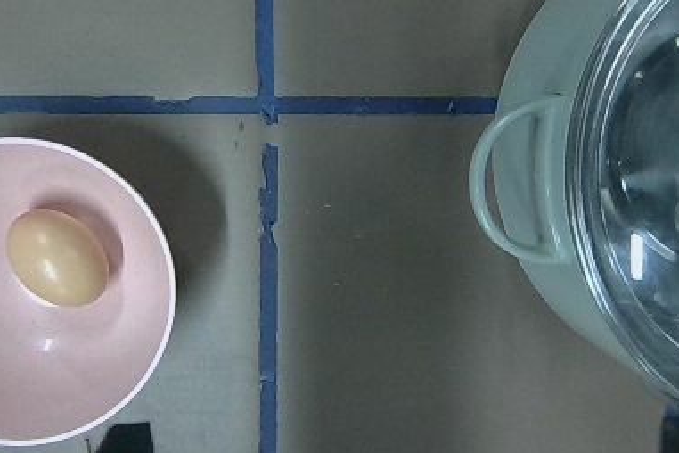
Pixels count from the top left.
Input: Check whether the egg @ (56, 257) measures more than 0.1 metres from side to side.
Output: no
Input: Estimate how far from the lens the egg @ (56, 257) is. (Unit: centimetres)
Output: 42.3
